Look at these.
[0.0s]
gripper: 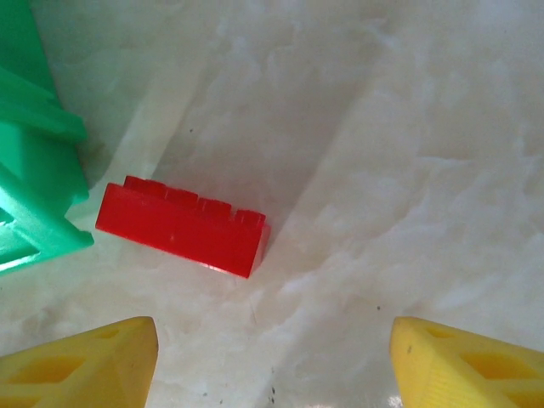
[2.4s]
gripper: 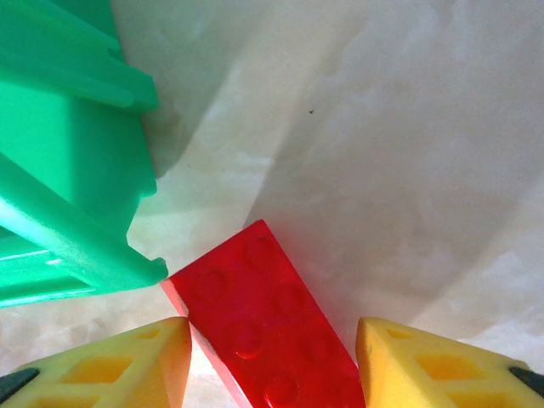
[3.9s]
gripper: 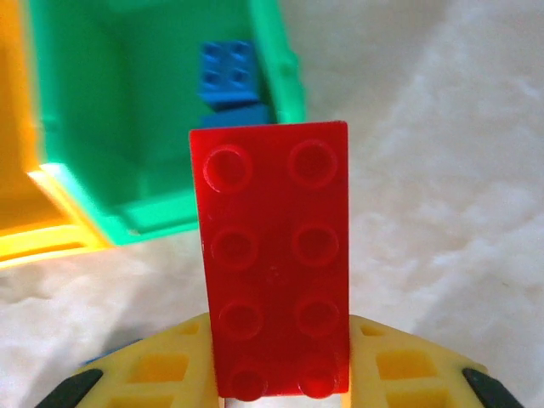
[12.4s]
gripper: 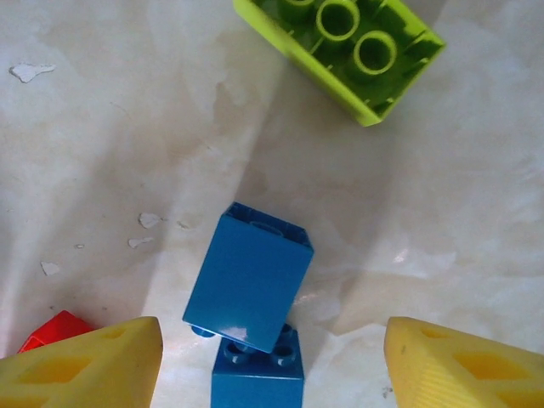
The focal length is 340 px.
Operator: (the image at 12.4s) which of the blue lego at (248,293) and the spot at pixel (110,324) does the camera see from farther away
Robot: The spot at pixel (110,324).
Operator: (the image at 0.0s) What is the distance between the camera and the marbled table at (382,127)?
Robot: 150 mm.
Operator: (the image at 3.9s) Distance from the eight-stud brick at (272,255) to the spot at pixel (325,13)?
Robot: 211 mm.
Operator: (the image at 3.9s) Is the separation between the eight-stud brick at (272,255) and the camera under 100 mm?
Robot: Yes.
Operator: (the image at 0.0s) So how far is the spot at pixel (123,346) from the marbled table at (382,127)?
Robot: 131 mm.
